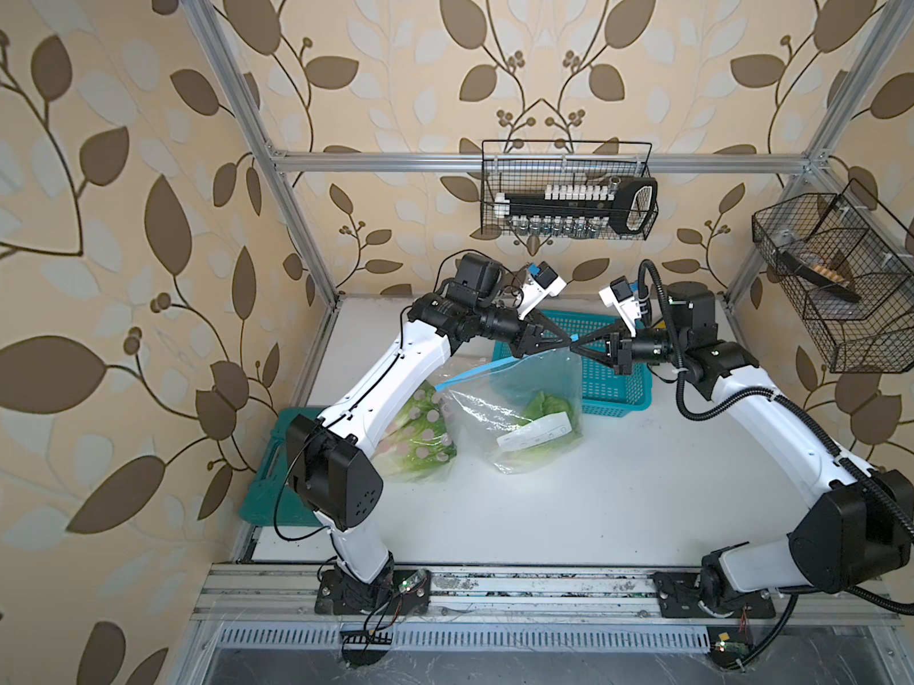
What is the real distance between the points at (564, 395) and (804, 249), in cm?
58.6
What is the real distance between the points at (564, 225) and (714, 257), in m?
0.509
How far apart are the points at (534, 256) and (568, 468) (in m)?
0.574
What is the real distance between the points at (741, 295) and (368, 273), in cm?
108.0
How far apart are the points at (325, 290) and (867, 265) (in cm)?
127.0
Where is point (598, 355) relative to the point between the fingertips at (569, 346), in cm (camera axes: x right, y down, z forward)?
4.9, 1.5, -0.7
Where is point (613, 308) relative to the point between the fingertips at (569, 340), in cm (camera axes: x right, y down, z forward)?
6.0, -5.0, -5.2
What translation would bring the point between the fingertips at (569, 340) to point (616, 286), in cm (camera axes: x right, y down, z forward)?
6.3, -8.4, -6.0
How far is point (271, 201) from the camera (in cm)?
99.1
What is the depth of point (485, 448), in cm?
75.6
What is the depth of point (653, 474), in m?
0.896
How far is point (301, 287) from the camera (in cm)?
114.5
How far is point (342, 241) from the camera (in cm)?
112.4
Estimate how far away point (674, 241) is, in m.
1.110
